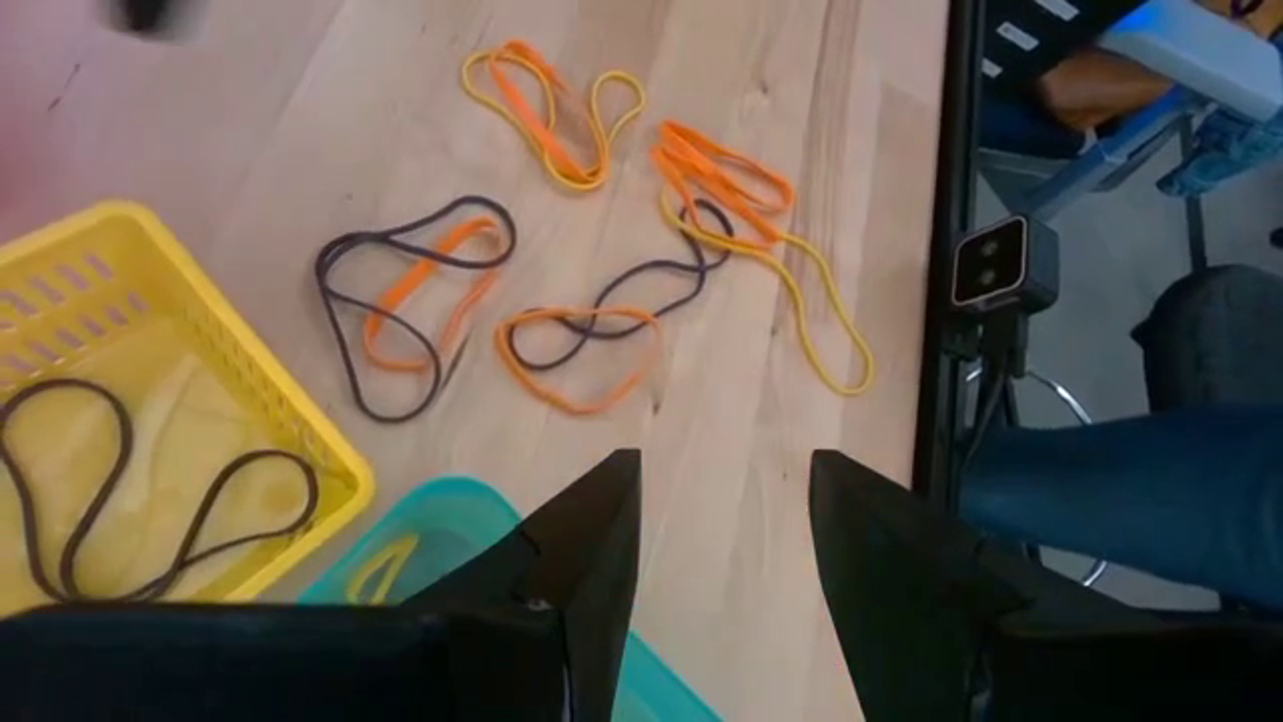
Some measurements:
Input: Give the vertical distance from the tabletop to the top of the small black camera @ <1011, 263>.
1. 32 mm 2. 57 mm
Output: 2. 57 mm
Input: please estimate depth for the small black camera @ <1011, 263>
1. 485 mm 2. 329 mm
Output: 2. 329 mm
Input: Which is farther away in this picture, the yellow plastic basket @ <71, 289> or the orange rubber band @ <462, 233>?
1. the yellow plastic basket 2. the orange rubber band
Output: 2. the orange rubber band
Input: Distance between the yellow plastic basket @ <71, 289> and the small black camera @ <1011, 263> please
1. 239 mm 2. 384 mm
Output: 2. 384 mm
